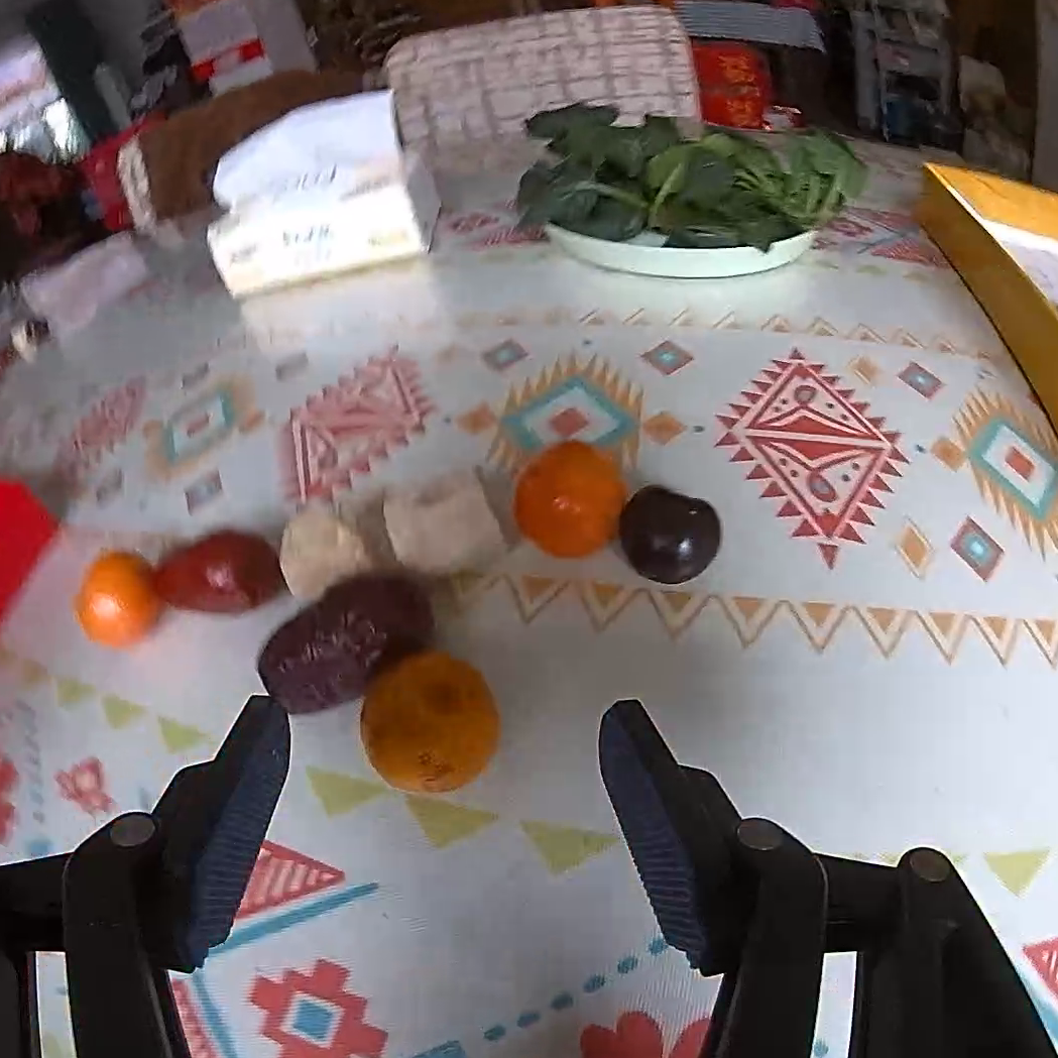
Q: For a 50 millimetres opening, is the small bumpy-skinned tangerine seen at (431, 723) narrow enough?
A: yes
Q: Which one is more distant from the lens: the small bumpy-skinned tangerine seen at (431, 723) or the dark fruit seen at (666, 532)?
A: dark fruit
